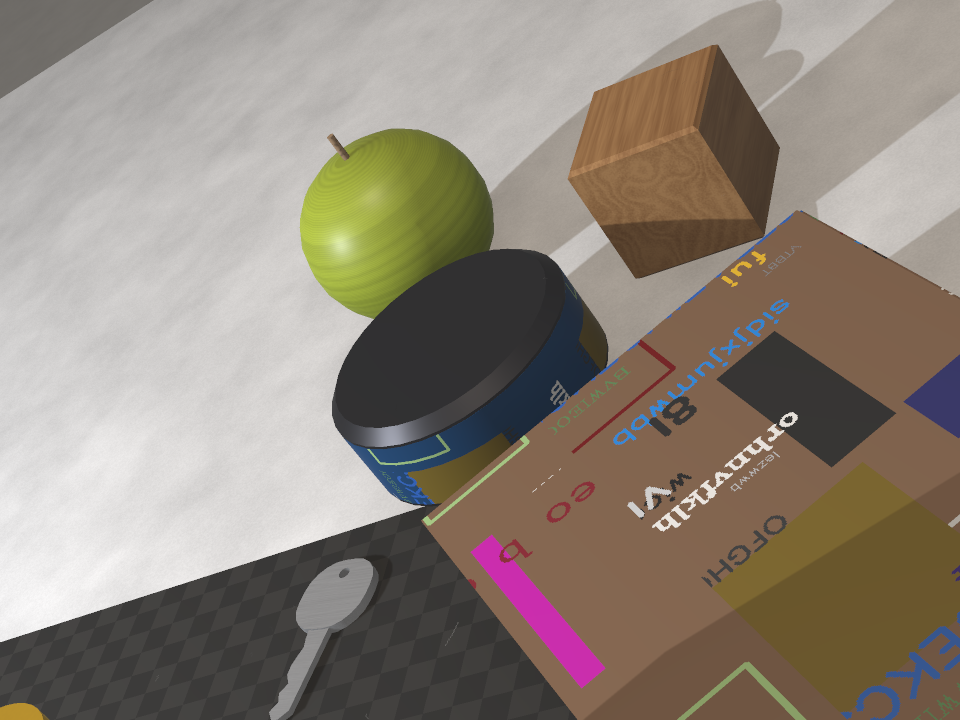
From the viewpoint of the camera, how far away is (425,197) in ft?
2.082

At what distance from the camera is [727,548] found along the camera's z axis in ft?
1.459

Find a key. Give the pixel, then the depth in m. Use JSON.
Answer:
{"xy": [323, 619], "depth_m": 0.565}

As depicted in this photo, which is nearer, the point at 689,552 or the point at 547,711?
the point at 689,552

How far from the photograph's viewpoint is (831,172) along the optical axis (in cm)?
59.7

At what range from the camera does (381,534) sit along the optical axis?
0.586 metres

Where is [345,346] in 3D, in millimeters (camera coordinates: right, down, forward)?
(-49, -5, 692)

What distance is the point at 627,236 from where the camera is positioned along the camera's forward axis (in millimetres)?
601

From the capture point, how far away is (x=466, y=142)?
761mm

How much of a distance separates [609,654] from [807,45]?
29.9 cm

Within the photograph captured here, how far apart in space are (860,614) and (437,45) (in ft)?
1.632

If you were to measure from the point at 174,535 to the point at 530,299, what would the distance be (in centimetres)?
17.2

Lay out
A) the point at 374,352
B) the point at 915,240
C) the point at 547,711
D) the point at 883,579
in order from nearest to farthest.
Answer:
1. the point at 883,579
2. the point at 547,711
3. the point at 915,240
4. the point at 374,352

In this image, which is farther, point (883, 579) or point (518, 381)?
point (518, 381)

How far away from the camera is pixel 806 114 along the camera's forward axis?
631 mm

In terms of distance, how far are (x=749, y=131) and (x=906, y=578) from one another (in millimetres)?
231

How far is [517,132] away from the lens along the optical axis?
742mm

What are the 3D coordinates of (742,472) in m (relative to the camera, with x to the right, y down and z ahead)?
(0.064, 0.027, 0.462)
